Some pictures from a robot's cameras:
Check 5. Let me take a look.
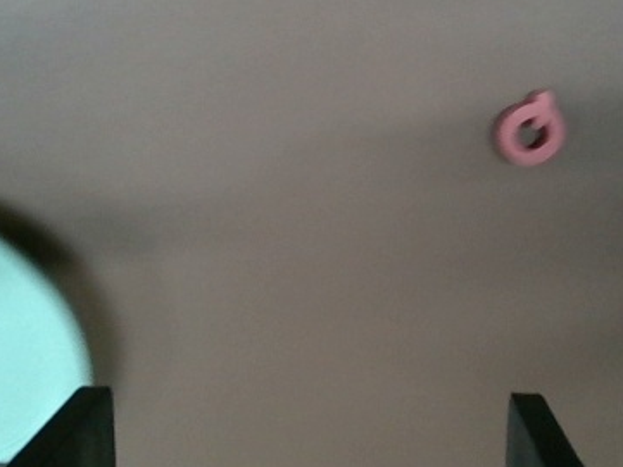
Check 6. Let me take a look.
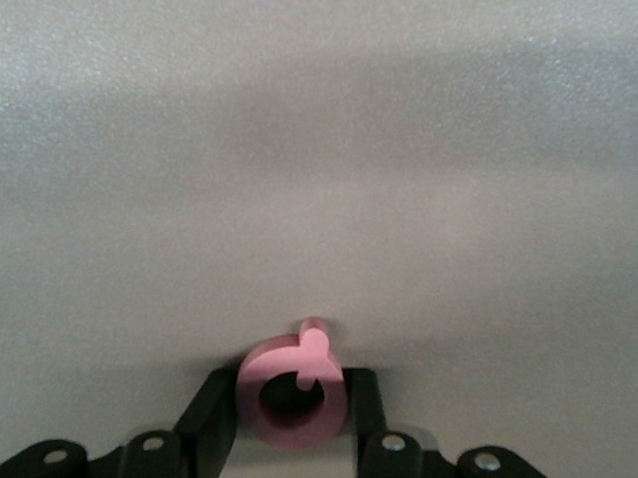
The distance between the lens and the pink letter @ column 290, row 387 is 15.6 centimetres.
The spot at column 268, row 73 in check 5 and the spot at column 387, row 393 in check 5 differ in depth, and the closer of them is the spot at column 268, row 73 in check 5.
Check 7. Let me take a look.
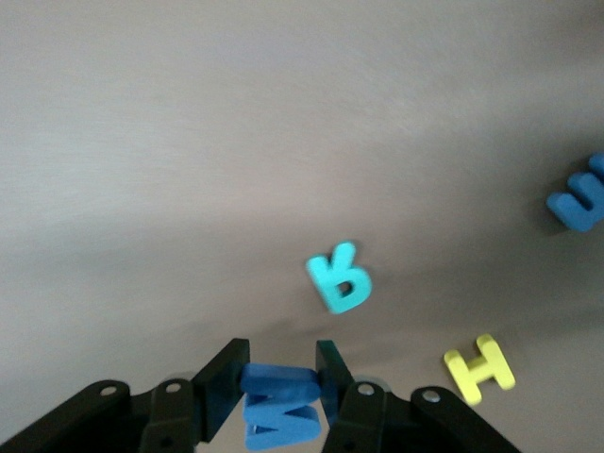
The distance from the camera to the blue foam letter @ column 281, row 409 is 13.7 centimetres.
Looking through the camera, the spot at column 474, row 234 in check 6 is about 14.5 centimetres away.
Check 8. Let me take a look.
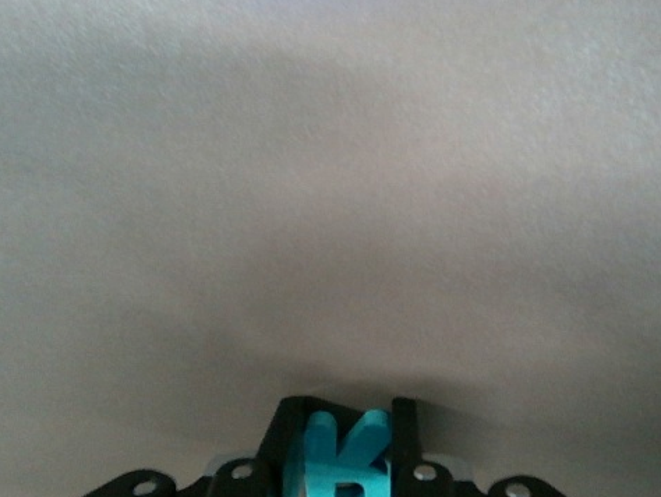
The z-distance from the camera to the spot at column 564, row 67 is 12.7 centimetres.
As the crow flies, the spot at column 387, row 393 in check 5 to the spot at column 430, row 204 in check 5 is 12.3 centimetres.
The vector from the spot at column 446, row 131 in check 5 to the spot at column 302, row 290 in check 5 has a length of 11.8 centimetres.
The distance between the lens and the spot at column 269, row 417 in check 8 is 16.1 centimetres.
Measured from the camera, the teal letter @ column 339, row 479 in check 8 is 14.5 centimetres away.
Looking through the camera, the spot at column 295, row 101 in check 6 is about 13.6 centimetres away.
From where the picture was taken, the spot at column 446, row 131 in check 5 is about 34.3 centimetres away.
